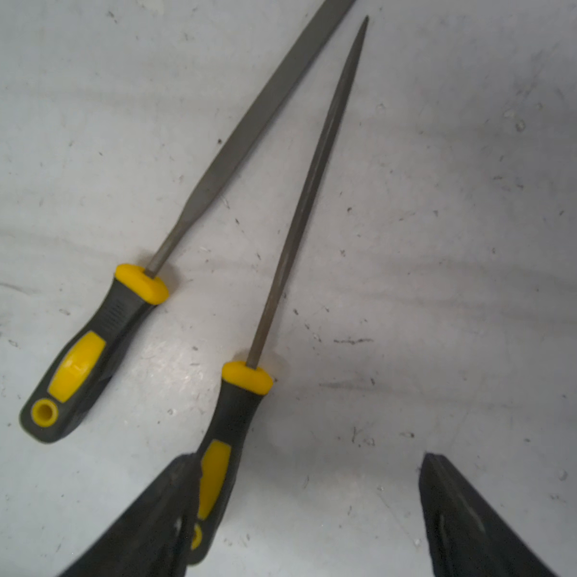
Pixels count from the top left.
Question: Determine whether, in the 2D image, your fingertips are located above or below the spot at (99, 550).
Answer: The fingertips appear above the spot at (99, 550) in the 2D image.

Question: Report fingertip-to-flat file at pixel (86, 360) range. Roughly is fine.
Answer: Approximately 77 mm.

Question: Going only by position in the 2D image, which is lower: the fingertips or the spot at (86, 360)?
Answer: The fingertips are lower in the 2D image.

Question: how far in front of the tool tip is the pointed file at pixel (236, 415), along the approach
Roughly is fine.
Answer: 12 mm in the pointing direction.

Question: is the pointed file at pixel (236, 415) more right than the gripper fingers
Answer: No

